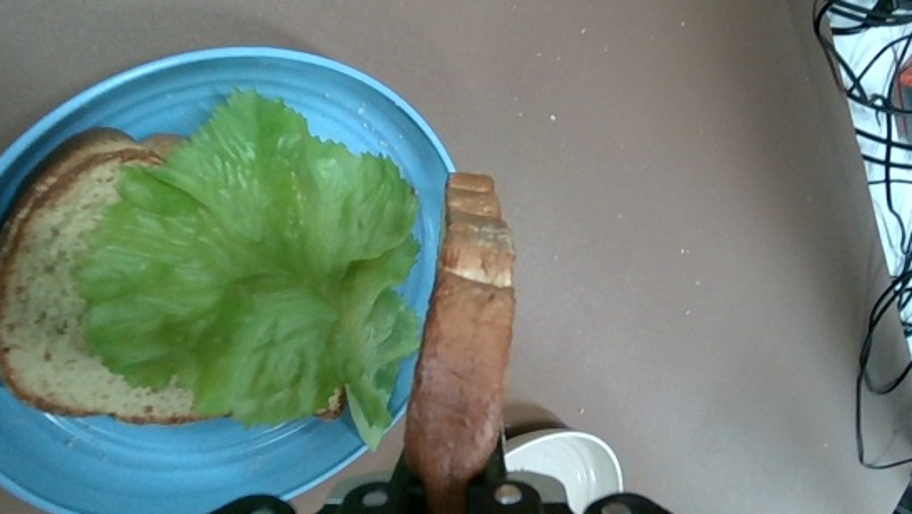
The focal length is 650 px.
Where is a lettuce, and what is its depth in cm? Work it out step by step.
Pixel: (241, 273)
Endpoints: (204, 412), (320, 140)
Apparent size = √((320 − 204)² + (412 − 140)²) = 296 px
Real size ≈ 10.8 cm
Distance = focal length × real size / apparent size = 650 × 10.8 / 296 = 23.7 cm
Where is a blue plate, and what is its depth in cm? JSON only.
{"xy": [102, 471], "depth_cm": 24.8}
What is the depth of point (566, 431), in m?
0.41
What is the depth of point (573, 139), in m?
0.37
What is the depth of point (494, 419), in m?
0.13
